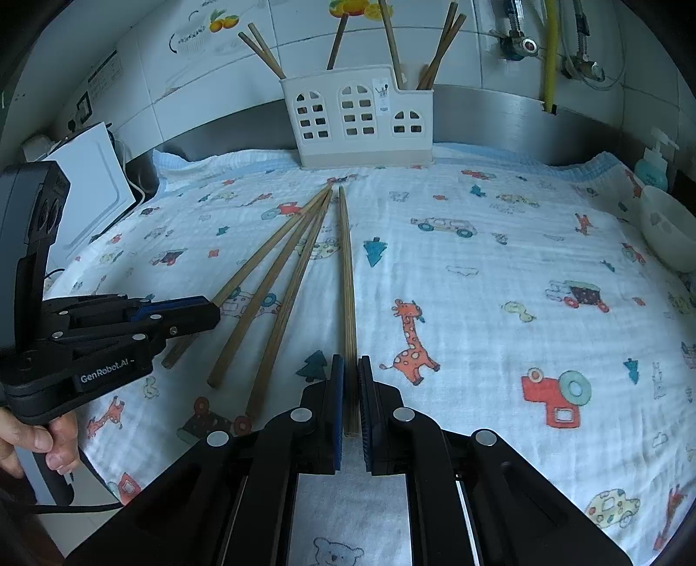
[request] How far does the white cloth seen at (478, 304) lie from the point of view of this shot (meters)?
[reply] about 0.148 meters
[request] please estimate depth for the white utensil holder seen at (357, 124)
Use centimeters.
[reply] about 29.1 centimeters
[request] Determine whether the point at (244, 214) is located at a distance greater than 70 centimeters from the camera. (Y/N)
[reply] N
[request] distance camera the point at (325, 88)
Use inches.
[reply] about 10.1 inches
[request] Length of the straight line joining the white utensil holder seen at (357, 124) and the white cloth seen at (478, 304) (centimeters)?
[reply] about 27.4 centimeters
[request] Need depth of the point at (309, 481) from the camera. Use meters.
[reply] about 0.094 meters
